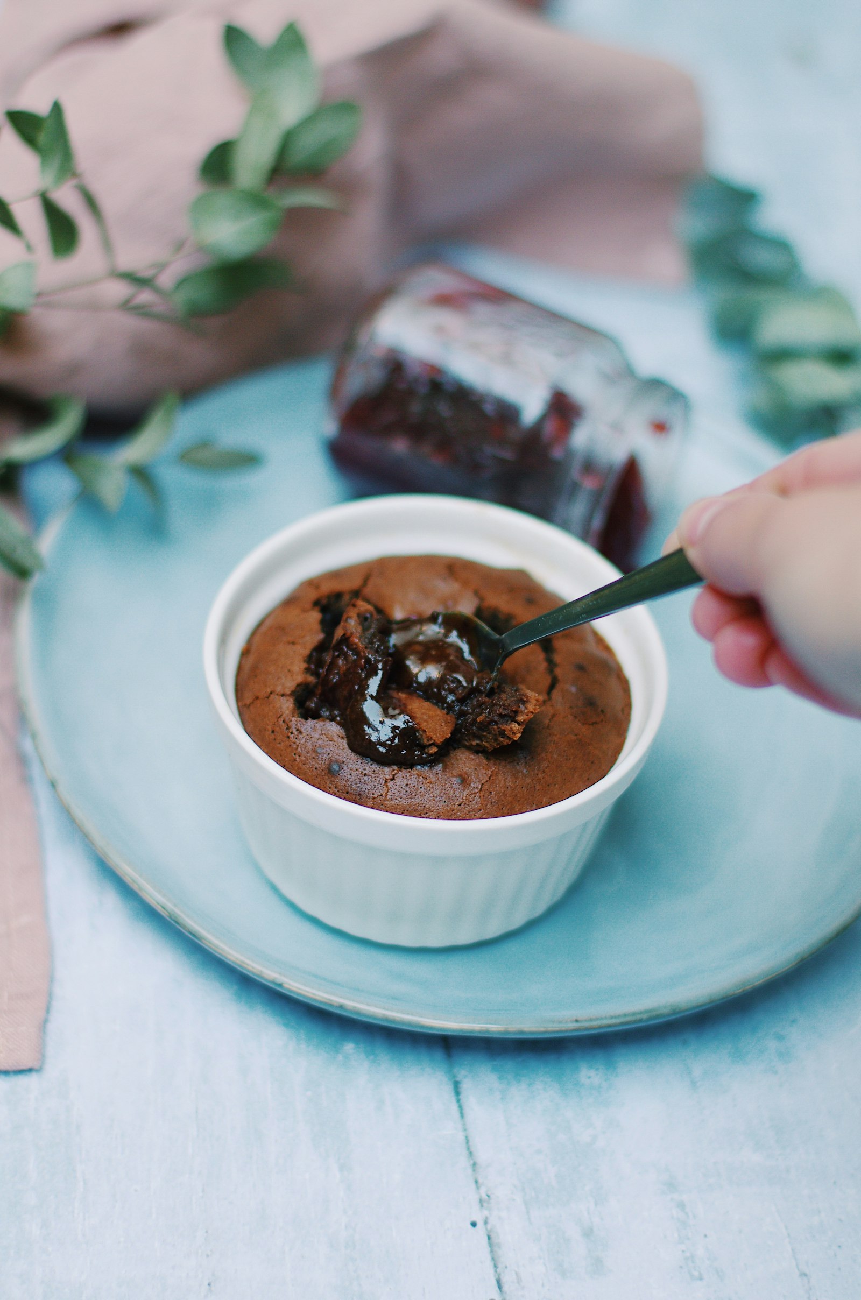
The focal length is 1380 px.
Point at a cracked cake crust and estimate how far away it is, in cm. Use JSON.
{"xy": [459, 770], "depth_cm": 26.0}
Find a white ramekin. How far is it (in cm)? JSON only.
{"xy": [390, 845], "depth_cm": 25.0}
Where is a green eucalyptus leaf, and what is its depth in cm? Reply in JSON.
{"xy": [228, 285], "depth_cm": 33.2}
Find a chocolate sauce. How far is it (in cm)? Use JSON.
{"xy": [409, 686], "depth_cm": 26.2}
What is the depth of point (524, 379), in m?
0.324
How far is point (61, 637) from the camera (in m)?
0.317
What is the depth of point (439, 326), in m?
0.332
